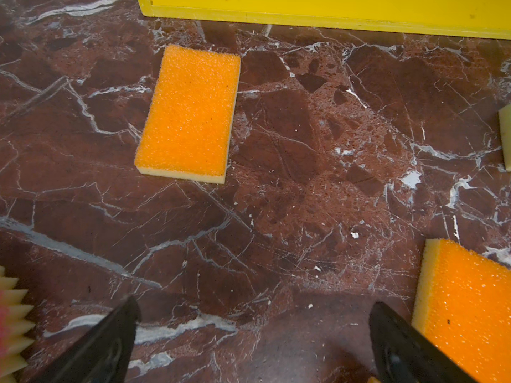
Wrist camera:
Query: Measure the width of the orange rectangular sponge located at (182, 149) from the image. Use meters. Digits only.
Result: 0.068
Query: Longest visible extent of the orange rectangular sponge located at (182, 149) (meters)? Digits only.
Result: 0.115
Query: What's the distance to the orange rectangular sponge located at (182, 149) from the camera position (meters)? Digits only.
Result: 0.189
